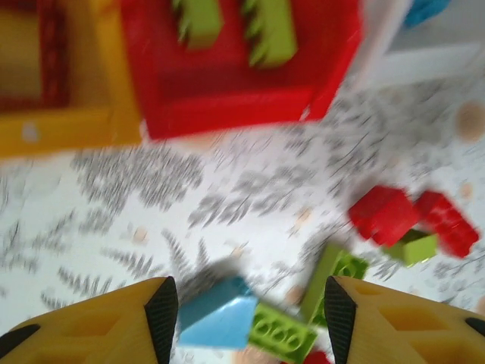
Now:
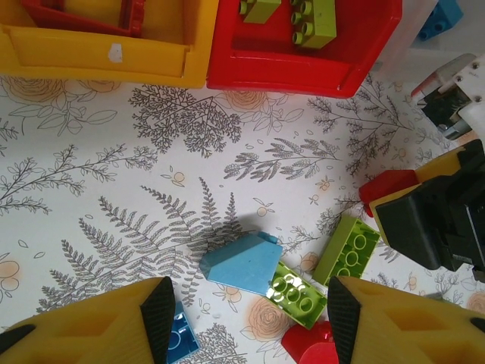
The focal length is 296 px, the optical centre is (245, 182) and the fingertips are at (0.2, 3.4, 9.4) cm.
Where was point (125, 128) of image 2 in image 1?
[71, 195]
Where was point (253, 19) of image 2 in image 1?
[197, 45]
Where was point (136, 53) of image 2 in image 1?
[52, 128]
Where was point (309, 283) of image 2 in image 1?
[295, 319]
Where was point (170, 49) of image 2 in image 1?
[88, 117]
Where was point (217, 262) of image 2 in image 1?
[190, 322]
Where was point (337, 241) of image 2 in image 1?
[323, 272]
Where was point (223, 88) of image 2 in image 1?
[166, 137]
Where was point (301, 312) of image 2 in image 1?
[290, 350]
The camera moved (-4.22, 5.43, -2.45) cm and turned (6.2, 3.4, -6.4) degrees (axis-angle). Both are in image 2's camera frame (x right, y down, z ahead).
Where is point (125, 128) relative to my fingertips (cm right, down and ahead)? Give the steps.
Same point in image 1: (71, 195)
Lens distortion: small
With the camera's turn undone = (71, 195) rotated by (-6.2, -3.4, 6.4) degrees = (43, 207)
Disparity in x = 43 − 125 = -82 px
Pixels from centre = 43 − 245 = -202 px
Depth = (focal length × move right − pixels from centre × move ahead) ÷ disparity = (296 × (-4.22) − (-202) × (-2.45)) ÷ (-82) = (-1249.12 − 494.9) ÷ (-82) = -1744.02 ÷ (-82) = 21.3 cm
Right of the camera = (x − centre x) × depth ÷ focal length = (125 − 245) × 21.3 ÷ 296 = -8.6 cm
Down from the camera = (y − centre y) × depth ÷ focal length = (128 − 182) × 21.3 ÷ 296 = -3.9 cm
From the fingertips = (right, down, depth) − fingertips = (-8.6, -3.9, 21.3) − (0.2, 3.4, 9.4) = (-8.8, -7.3, 11.9) cm
Between the fingers? no
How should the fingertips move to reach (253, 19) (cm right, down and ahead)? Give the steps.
Same point in image 1: (197, 45)
Lens distortion: small
With the camera's turn undone = (197, 45) rotated by (-6.2, -3.4, 6.4) degrees = (195, 76)
Disparity in x = 195 − 253 = -58 px
Pixels from centre = 195 − 245 = -50 px
Depth = (focal length × move right − pixels from centre × move ahead) ÷ disparity = (296 × (-4.22) − (-50) × (-2.45)) ÷ (-58) = (-1249.12 − 122.5) ÷ (-58) = -1371.62 ÷ (-58) = 23.6 cm
Right of the camera = (x − centre x) × depth ÷ focal length = (253 − 245) × 23.6 ÷ 296 = 0.6 cm
Down from the camera = (y − centre y) × depth ÷ focal length = (19 − 182) × 23.6 ÷ 296 = -13.0 cm
From the fingertips = (right, down, depth) − fingertips = (0.6, -13.0, 23.6) − (0.2, 3.4, 9.4) = (0.4, -16.4, 14.2) cm
Between the fingers? no
